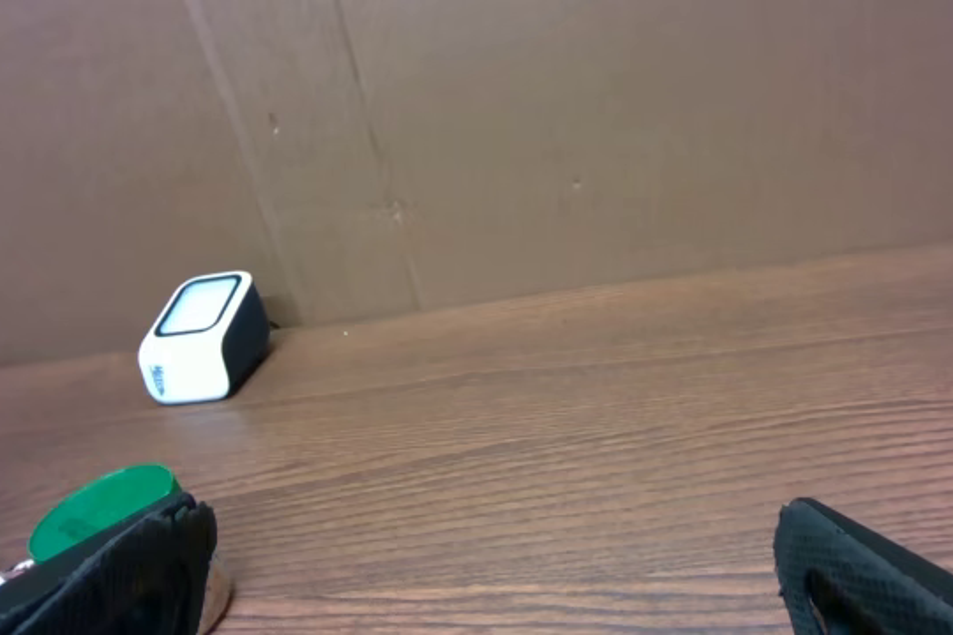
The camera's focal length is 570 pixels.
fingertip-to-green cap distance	28.9 centimetres.
